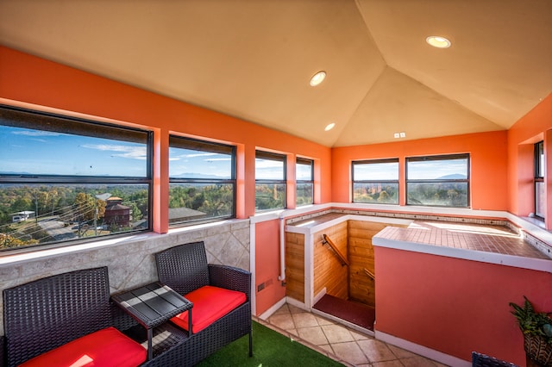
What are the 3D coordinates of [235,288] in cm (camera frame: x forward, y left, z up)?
(245, 44, -112)

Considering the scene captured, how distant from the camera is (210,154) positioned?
3188 millimetres

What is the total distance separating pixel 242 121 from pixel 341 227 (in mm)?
3189

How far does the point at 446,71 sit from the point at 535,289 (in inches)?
101

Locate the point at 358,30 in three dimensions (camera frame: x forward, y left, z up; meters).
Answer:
(2.70, -0.97, 1.81)

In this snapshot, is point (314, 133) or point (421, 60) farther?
point (314, 133)

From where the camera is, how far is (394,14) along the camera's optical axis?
210 centimetres

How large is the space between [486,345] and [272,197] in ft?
11.0

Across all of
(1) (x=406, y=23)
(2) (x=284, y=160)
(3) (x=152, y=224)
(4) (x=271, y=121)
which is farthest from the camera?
(2) (x=284, y=160)

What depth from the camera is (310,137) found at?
16.0 ft

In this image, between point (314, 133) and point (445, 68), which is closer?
point (445, 68)

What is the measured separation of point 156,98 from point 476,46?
3085 millimetres

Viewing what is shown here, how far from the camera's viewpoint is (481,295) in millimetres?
2572

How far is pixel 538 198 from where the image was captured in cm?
326

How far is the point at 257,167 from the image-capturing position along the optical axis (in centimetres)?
393

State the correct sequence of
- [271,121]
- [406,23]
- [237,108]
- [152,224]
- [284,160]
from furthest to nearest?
[284,160] → [271,121] → [237,108] → [152,224] → [406,23]

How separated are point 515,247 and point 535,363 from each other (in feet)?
4.09

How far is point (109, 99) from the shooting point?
2078 millimetres

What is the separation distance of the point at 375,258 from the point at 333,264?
5.08ft

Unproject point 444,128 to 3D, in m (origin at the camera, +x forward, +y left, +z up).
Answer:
(4.41, -3.27, 1.06)

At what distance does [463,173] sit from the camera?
454 cm

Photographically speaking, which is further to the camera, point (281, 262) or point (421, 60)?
point (281, 262)

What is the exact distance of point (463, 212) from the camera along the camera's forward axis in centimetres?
439
